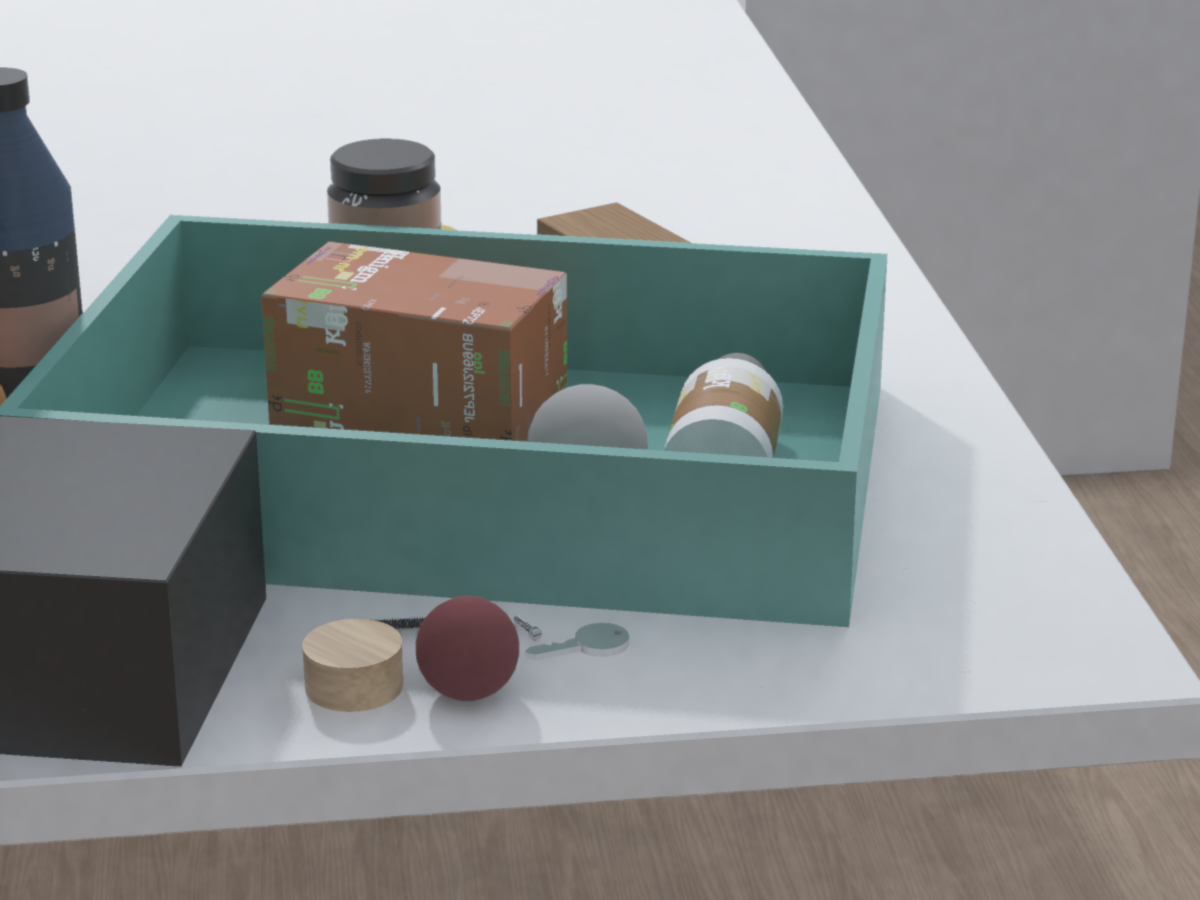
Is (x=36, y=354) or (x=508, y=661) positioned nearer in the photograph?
(x=508, y=661)

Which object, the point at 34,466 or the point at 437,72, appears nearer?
the point at 34,466

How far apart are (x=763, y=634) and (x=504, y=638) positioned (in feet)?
0.422

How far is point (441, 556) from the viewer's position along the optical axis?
112.7cm

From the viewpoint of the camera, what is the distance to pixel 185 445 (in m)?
1.083

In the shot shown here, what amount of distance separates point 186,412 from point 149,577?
34.1 centimetres

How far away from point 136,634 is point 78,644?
2.4 cm

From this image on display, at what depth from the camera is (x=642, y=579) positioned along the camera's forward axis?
1116 mm

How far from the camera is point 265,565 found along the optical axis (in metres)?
1.142

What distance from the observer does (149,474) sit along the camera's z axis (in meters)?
1.057

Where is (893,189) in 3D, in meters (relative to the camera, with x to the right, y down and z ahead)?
(0.301, -0.267, 2.630)

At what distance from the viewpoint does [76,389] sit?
1212 mm

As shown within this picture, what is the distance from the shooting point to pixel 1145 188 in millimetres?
2667

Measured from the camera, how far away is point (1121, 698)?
1.057m

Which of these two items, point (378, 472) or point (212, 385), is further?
point (212, 385)

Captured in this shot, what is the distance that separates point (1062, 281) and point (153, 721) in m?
1.845

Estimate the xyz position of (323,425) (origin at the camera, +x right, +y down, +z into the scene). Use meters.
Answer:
(-0.138, -0.012, 1.278)
